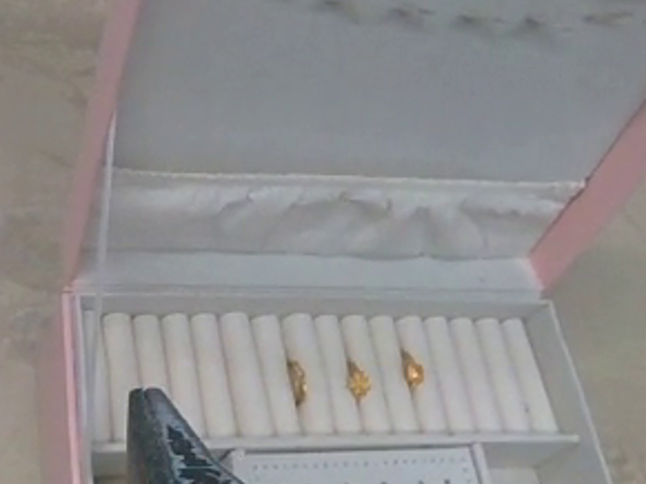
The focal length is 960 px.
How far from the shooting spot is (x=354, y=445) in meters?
0.404

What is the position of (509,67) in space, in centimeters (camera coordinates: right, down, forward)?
(6.6, -6.4, 37.8)

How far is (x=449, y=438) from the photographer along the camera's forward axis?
42.2 cm

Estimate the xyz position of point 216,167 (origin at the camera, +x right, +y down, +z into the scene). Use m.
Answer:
(-0.043, -0.029, 0.375)

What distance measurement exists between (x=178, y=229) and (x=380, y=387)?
0.114 meters

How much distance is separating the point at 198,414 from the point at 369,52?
6.16 inches

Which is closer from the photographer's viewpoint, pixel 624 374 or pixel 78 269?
pixel 78 269

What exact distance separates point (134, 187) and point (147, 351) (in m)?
0.072

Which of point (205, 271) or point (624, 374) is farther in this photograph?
point (624, 374)

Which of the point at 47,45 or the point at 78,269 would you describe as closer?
the point at 78,269

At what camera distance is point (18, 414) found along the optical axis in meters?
0.424

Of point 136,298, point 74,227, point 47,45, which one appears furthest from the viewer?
point 47,45

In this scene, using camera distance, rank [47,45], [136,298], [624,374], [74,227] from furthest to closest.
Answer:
[624,374] → [47,45] → [136,298] → [74,227]

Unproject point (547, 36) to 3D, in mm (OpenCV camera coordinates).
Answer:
(77, -74, 370)

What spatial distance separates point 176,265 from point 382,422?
11.0 cm

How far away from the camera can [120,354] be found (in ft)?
1.273

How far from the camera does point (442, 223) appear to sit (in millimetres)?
436

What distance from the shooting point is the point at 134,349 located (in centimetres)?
39.2

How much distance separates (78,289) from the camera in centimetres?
38.0

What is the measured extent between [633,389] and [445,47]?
0.957ft

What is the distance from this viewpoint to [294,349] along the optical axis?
0.424 m

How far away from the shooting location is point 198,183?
37.7cm

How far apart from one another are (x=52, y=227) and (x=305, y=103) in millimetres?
182
